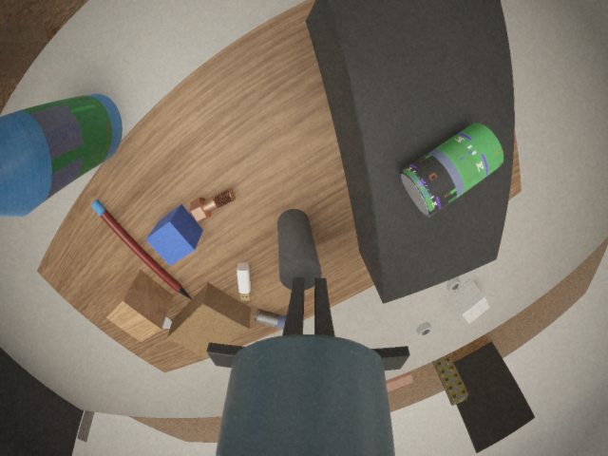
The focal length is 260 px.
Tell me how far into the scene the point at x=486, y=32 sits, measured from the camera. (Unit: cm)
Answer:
Approx. 8.3 centimeters
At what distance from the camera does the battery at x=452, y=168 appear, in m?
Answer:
Approx. 0.098 meters
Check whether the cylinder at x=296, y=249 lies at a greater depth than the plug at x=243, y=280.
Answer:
No
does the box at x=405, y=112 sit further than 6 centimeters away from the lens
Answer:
Yes
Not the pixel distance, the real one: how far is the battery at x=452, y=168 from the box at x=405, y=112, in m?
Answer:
Approx. 0.034 meters
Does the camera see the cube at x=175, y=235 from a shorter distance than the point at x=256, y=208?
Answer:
Yes
